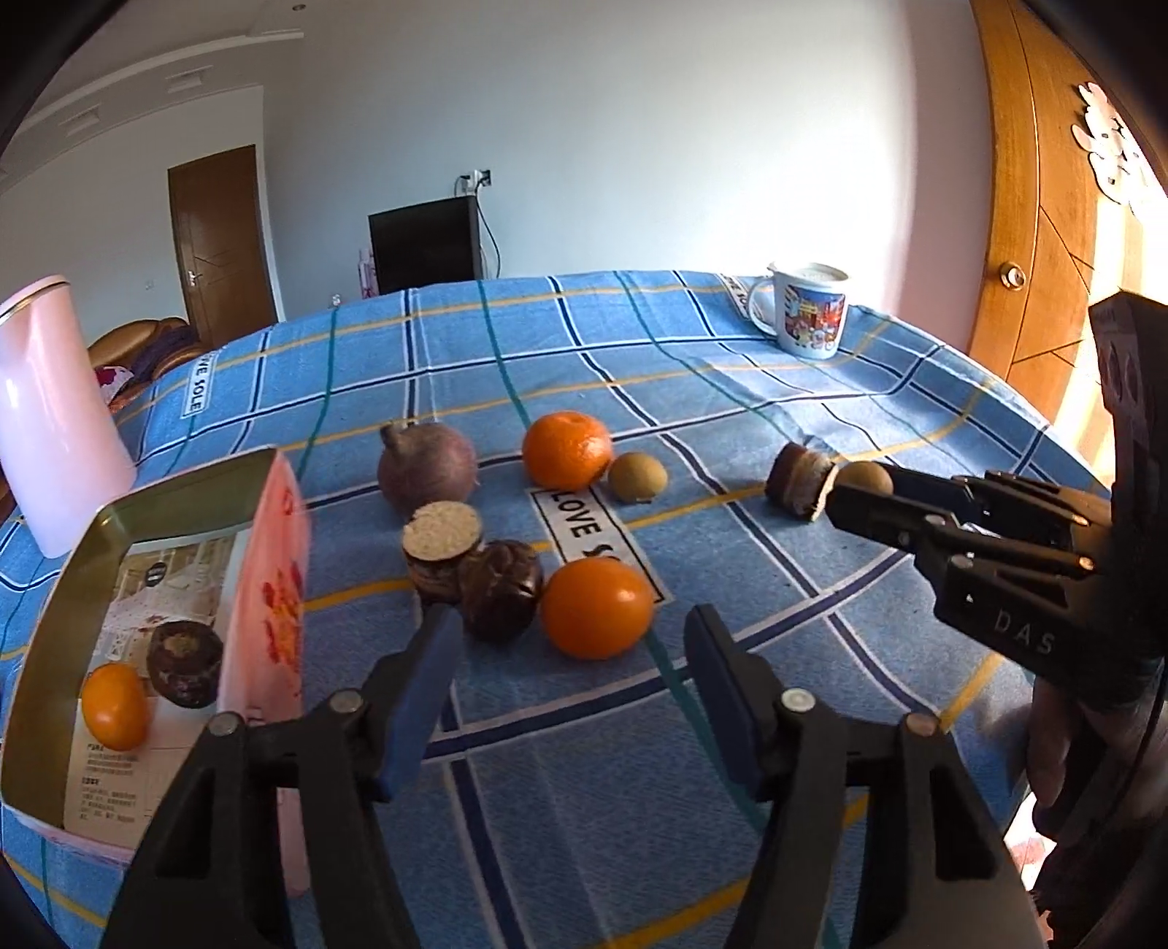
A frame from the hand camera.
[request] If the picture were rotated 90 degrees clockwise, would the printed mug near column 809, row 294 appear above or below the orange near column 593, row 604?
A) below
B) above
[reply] A
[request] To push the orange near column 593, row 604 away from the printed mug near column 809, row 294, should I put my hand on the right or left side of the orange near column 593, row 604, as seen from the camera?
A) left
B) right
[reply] B
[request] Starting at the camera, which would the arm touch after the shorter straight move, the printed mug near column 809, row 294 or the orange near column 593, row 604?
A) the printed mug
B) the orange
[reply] B
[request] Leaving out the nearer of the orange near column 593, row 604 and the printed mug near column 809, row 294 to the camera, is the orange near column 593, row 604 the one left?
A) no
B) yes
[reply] A
